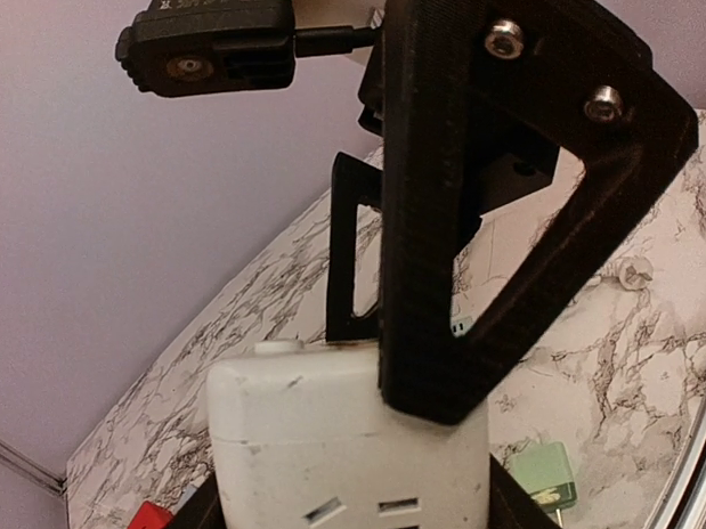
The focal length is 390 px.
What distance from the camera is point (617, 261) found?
1.029ft

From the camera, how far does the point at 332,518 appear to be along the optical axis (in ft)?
0.20

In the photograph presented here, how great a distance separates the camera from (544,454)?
0.697ft

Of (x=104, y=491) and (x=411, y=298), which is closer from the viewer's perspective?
(x=411, y=298)

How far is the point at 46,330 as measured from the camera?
0.52 m

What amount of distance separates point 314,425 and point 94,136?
0.68 meters

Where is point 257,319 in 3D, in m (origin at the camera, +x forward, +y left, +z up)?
(0.560, 0.143, -0.082)

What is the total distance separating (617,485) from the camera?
188 mm

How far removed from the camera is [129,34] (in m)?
0.09

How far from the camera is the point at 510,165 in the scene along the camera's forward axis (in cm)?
11.7

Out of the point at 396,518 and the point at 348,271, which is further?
the point at 348,271

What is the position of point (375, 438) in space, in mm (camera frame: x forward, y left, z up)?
(65, -4, -31)

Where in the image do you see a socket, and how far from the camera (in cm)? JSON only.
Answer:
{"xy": [327, 439], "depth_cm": 6.4}

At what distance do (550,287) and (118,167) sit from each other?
683mm

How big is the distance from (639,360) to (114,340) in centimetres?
75.6

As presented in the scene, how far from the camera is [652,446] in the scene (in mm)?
191

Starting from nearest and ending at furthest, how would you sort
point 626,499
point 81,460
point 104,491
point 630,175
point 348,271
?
point 630,175 → point 348,271 → point 626,499 → point 104,491 → point 81,460

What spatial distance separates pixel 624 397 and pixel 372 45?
286 mm
